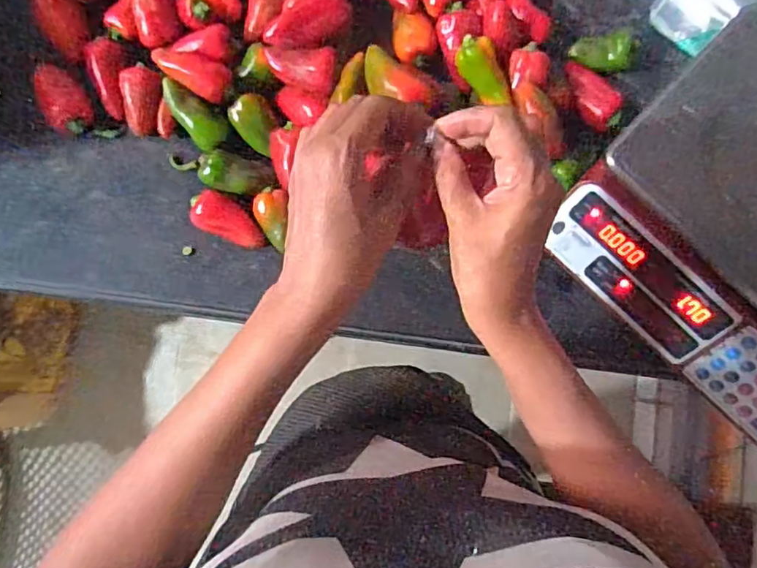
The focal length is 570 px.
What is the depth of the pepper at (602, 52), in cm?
63.4
